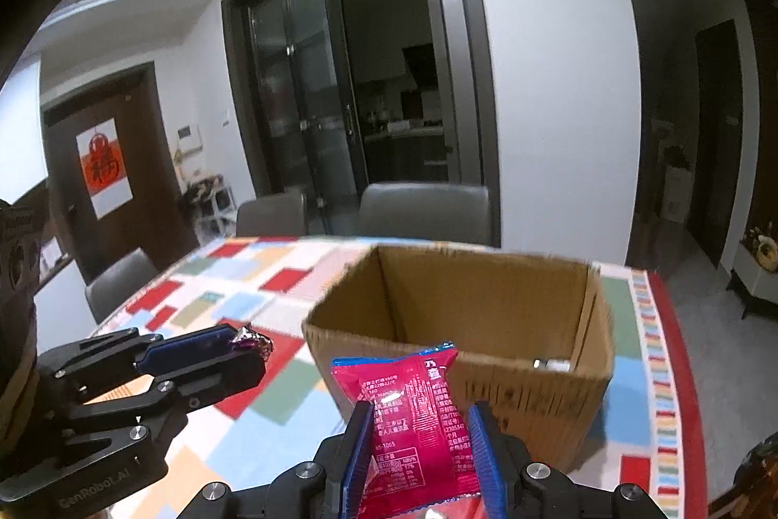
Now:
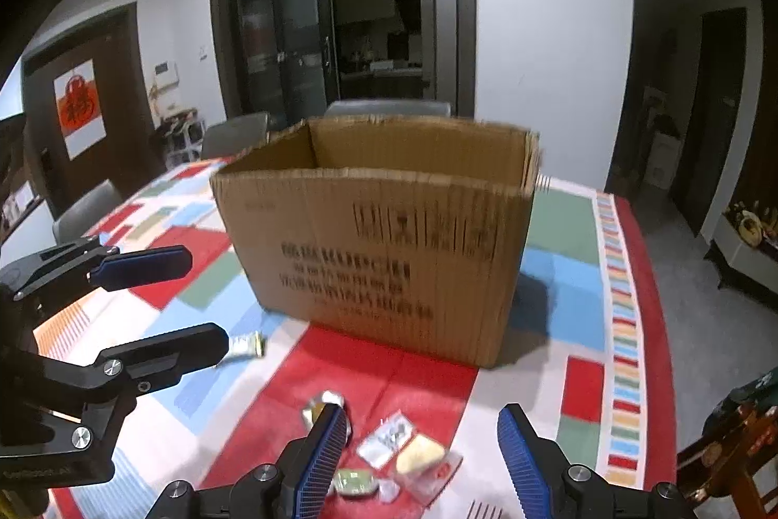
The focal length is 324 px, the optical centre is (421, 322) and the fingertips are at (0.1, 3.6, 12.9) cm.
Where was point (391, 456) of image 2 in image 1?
out of view
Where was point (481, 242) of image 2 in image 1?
[571, 408]
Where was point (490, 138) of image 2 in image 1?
[556, 269]
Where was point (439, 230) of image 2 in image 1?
[539, 401]
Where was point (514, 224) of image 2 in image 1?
[598, 395]
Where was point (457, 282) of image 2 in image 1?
[546, 430]
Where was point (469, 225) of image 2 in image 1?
[564, 398]
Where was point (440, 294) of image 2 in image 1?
[531, 437]
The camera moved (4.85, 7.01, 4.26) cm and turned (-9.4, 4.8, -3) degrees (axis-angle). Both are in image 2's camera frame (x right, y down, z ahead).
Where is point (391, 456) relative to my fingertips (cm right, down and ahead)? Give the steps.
Match in image 1: out of view, so can't triangulate
Depth by eye ≈ 19.8 cm
Right of the camera ≈ -2.0 cm
Down from the camera ≈ 8.8 cm
Offset = (right, down, depth) − fingertips = (-2.0, 8.8, 19.8) − (0.1, 3.6, 12.9) = (-2.1, 5.2, 6.9) cm
Between the fingers? no
